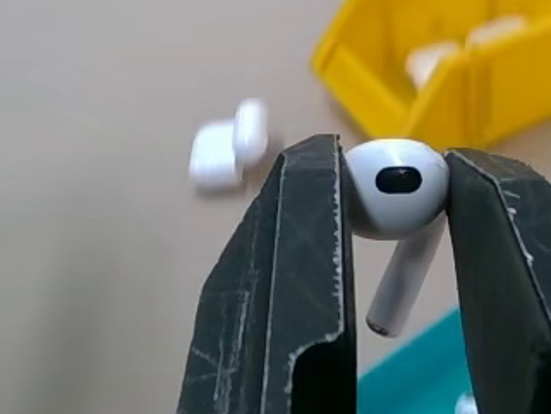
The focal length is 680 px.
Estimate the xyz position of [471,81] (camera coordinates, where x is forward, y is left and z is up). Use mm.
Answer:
(339, -101, 65)

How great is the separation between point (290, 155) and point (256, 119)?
1.036ft

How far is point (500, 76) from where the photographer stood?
0.35m

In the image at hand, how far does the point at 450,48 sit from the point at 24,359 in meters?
0.30

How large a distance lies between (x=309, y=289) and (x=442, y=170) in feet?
0.13

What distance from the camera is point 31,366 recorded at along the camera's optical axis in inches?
13.45

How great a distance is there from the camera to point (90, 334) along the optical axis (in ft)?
1.14

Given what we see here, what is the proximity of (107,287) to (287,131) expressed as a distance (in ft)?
0.47

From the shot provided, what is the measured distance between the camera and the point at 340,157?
89mm

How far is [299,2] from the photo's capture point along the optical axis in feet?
1.83

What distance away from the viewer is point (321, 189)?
0.08 meters

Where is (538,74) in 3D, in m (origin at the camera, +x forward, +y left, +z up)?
(0.359, -0.145, 0.073)

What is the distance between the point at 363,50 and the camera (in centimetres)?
42.6

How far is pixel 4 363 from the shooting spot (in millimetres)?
347

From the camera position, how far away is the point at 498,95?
0.36 metres

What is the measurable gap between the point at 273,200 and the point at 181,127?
0.39 meters

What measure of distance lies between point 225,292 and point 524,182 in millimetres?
36

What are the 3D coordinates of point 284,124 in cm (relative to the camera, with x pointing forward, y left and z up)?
(43.4, -0.6, 5.3)
